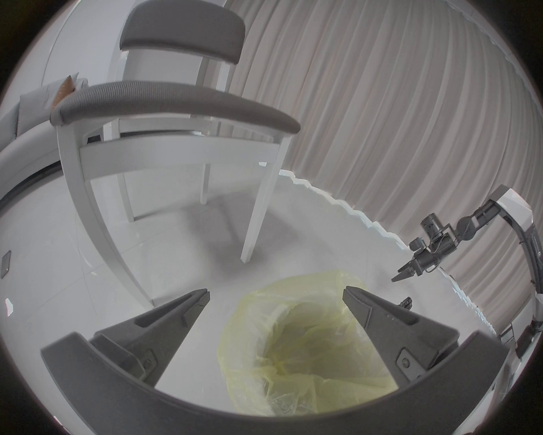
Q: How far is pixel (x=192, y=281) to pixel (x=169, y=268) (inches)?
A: Approximately 3 in
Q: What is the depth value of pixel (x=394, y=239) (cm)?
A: Approximately 108 cm
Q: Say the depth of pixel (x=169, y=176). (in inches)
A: Approximately 30 in
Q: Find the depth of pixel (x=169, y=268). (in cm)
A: Approximately 39 cm
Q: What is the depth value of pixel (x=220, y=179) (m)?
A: Approximately 0.93 m
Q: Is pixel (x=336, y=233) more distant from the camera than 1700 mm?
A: No
